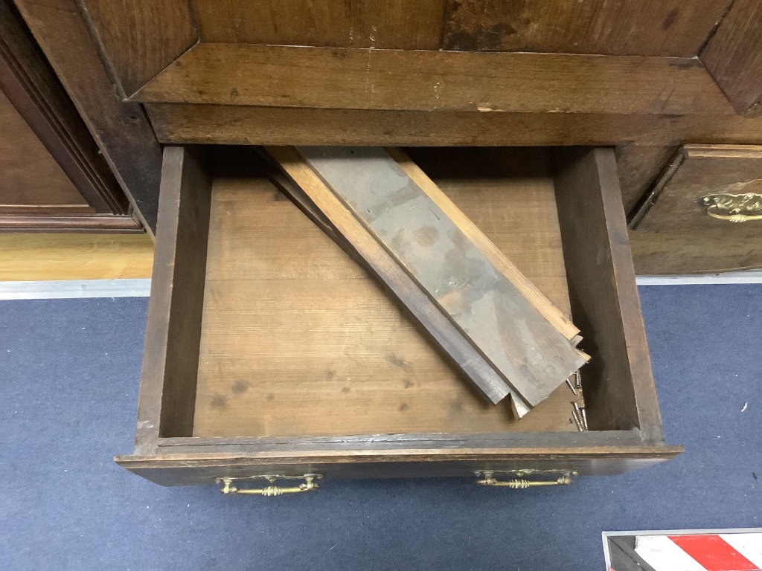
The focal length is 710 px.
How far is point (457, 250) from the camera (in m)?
0.816
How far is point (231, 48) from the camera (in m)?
0.642
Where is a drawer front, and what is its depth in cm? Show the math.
Pixel: (384, 466)
Edges: (129, 470), (677, 450)
Size in the image = sqrt((677 - 129)**2 + (470 - 450)**2) = 548 px
Actual size ~ 56.4 cm
Depth = focal length * actual size / size in the image = 710 * 56.4 / 548 = 73.1 cm
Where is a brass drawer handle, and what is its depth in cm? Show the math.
Pixel: (272, 487)
Edges: (220, 488), (317, 483)
Size in the image = sqrt((317 - 220)**2 + (488 - 483)**2) = 97 px
Actual size ~ 11.0 cm
Depth = focal length * actual size / size in the image = 710 * 11.0 / 97 = 80.5 cm
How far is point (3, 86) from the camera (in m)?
0.743
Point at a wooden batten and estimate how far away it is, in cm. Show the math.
Pixel: (452, 265)
Edges: (315, 147), (562, 382)
Size in the image = sqrt((562 - 315)**2 + (382 - 147)**2) = 341 px
Actual size ~ 38.7 cm
Depth = focal length * actual size / size in the image = 710 * 38.7 / 341 = 80.6 cm
